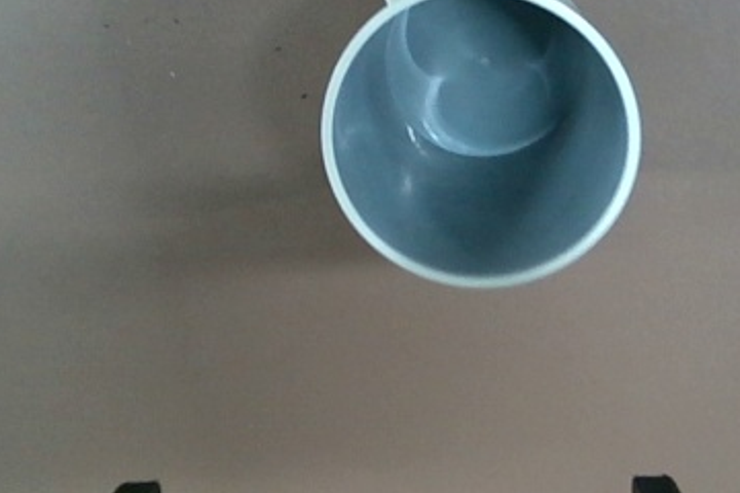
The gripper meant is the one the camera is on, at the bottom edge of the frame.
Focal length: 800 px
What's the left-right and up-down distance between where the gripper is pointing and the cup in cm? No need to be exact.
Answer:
right: 2 centimetres, up: 8 centimetres
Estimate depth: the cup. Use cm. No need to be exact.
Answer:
31 centimetres
